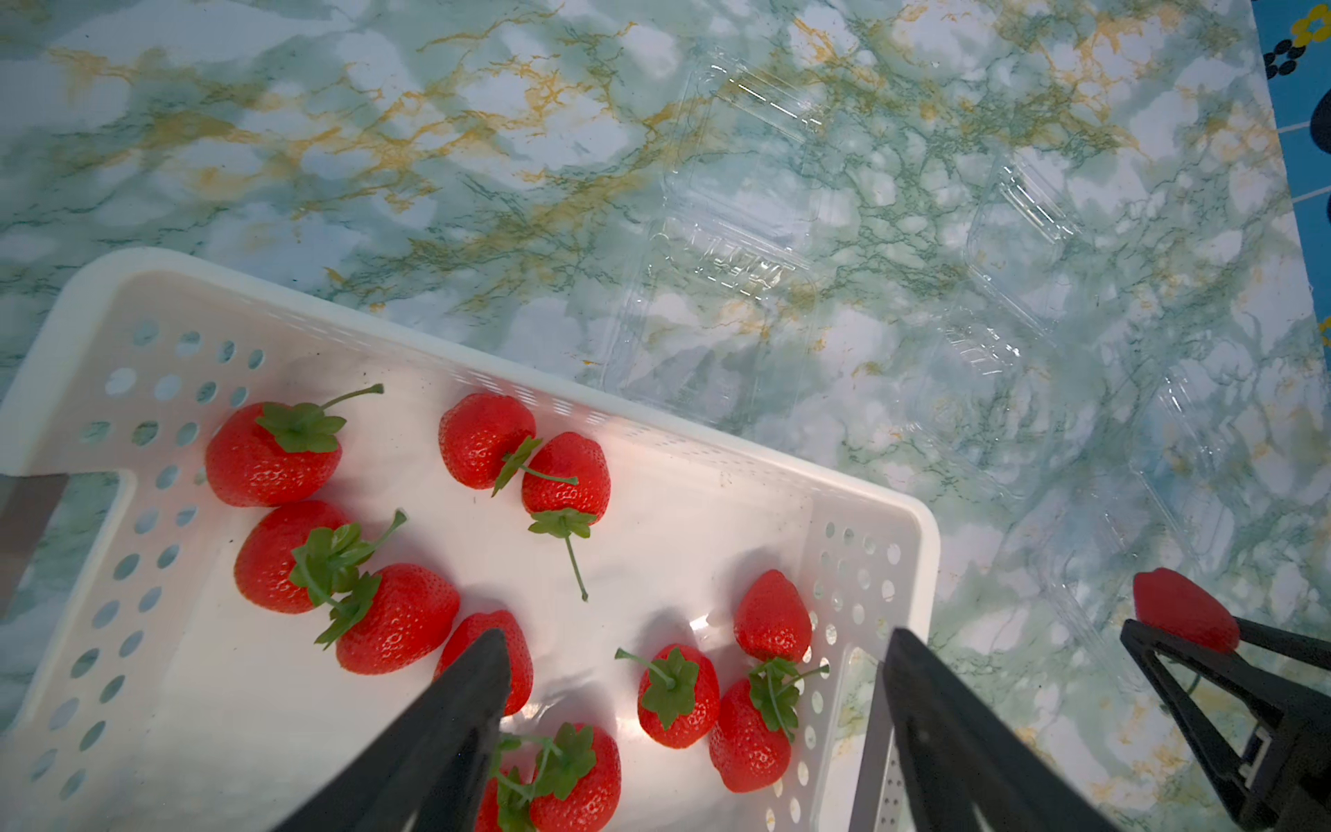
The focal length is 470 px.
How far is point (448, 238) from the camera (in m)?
0.232
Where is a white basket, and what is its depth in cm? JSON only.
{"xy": [238, 717], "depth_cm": 19.5}
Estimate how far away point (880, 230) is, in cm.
30.3
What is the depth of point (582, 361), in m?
0.245
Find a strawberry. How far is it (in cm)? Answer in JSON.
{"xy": [274, 452], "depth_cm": 17.8}
